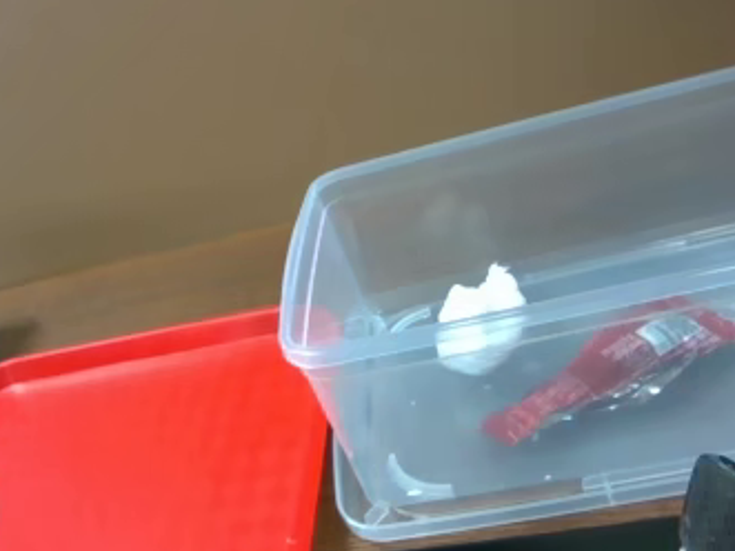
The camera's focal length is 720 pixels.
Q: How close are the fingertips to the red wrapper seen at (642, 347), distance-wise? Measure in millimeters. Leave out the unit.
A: 289
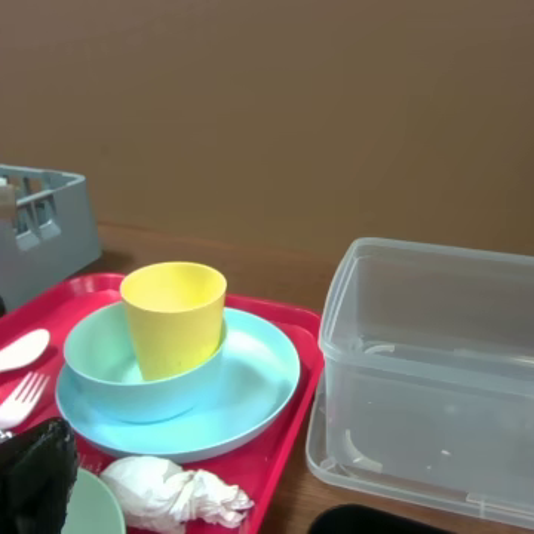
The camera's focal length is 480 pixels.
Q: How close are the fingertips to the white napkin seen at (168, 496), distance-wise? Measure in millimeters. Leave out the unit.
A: 208
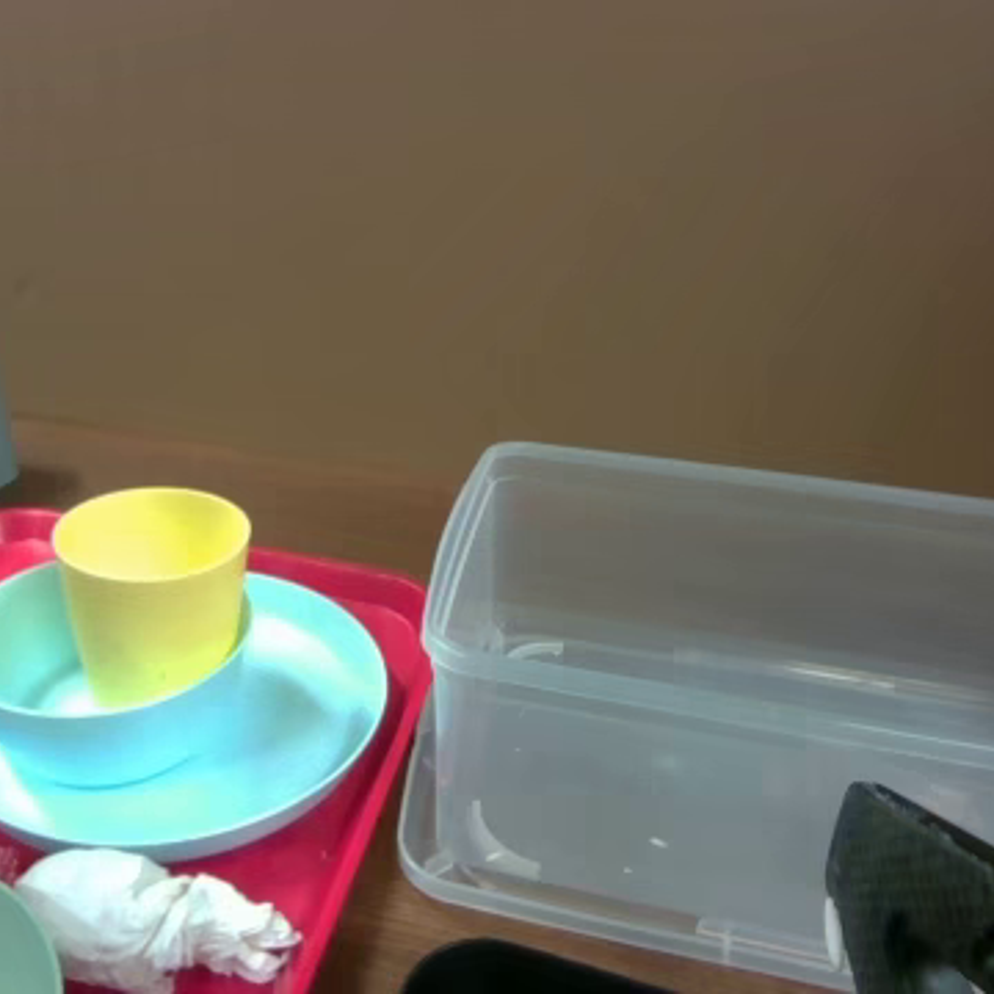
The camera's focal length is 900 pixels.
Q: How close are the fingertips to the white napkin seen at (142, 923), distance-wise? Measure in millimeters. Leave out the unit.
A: 208
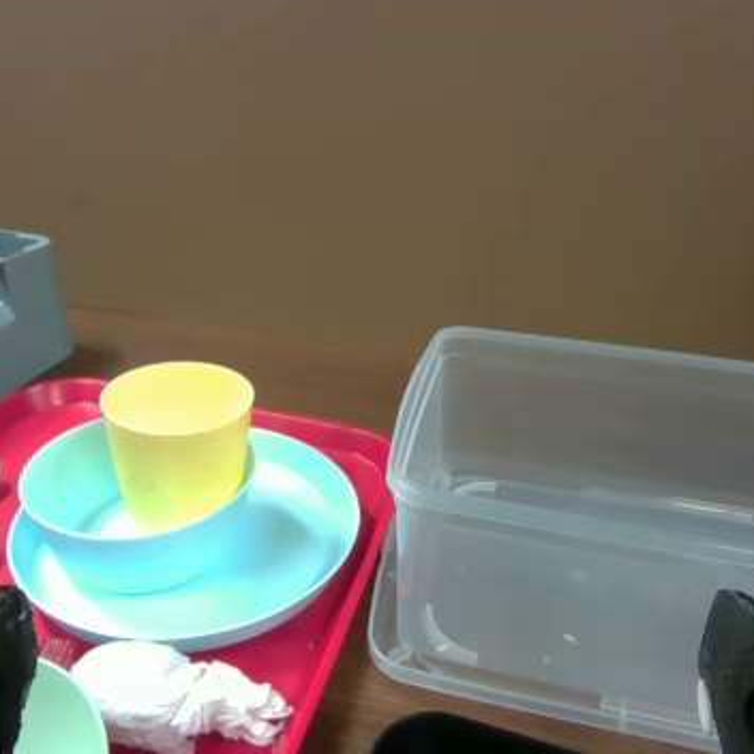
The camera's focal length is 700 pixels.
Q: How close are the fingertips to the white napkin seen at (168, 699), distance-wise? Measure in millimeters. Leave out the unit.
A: 208
